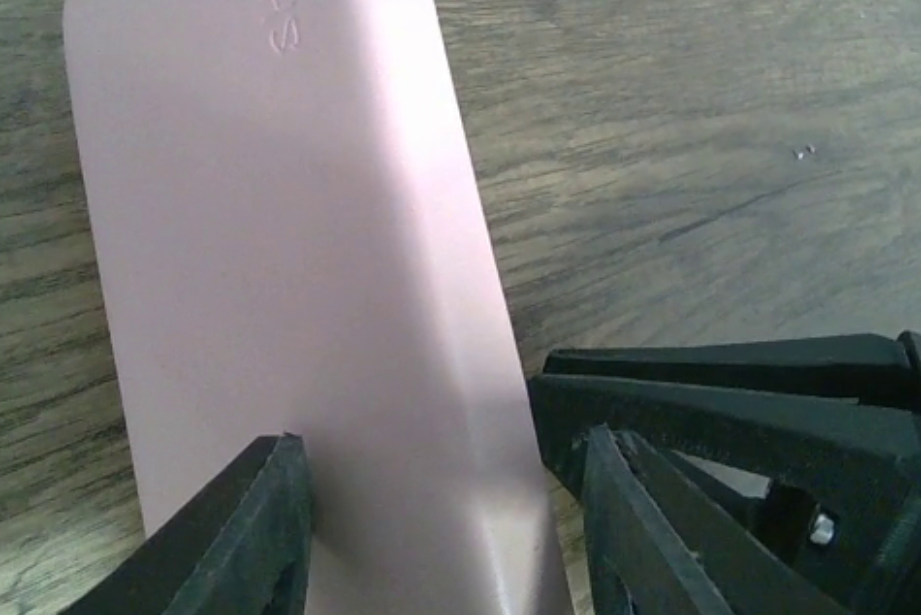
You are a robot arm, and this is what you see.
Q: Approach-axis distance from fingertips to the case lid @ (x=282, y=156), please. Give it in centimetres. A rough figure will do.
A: ~2 centimetres
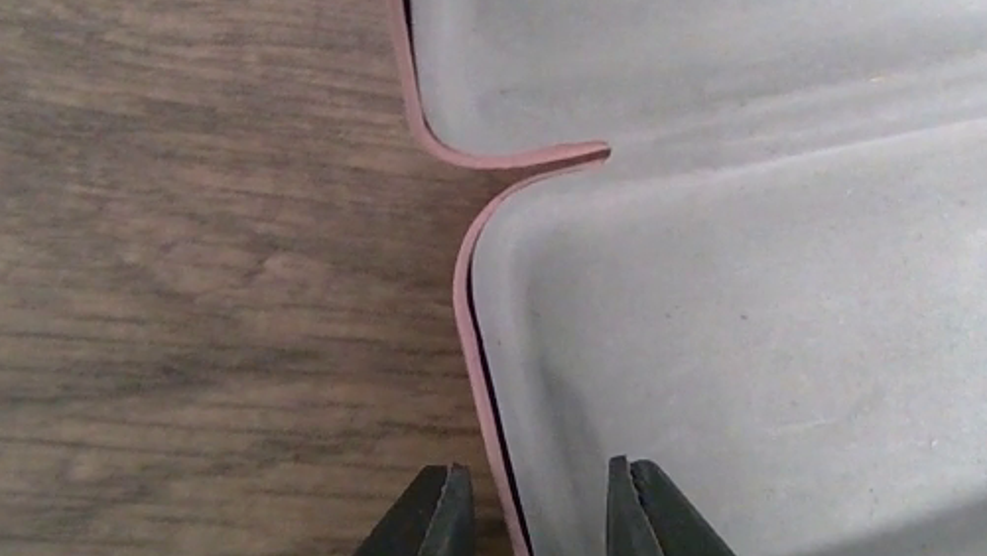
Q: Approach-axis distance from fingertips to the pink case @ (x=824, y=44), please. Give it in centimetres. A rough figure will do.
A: ~6 centimetres
